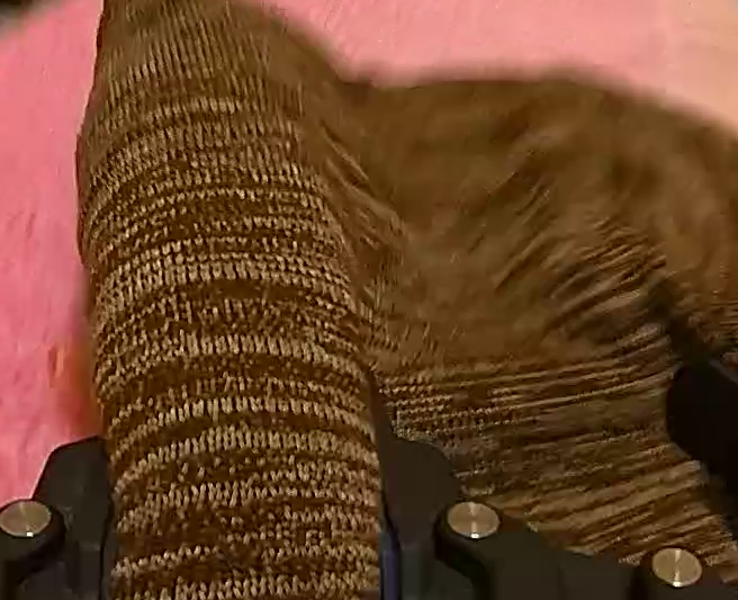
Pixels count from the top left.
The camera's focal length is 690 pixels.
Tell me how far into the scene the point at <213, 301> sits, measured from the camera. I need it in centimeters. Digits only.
9.4
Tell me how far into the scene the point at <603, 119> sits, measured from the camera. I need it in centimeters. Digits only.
20.5
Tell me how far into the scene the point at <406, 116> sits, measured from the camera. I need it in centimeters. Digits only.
19.3
